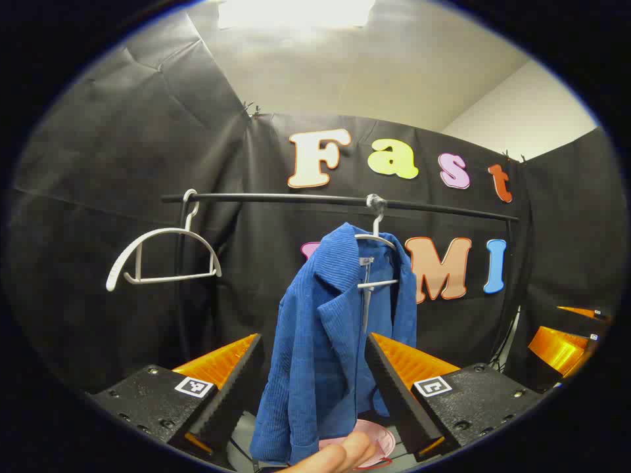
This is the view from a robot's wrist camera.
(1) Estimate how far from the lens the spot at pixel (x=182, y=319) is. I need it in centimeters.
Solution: Somewhere near 30.3 centimeters.
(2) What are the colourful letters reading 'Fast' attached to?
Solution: They are on the black covering on the wall behind the rail.
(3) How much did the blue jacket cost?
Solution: Can't tell from the photo
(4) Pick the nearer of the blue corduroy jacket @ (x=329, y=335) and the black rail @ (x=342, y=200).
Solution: The blue corduroy jacket is closer.
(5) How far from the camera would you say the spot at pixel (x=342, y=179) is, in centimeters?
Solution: I'd estimate 82.7 centimeters.
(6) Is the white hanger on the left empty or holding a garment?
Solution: Empty
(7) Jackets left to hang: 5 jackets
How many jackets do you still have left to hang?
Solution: I have 5 jackets left to hang.
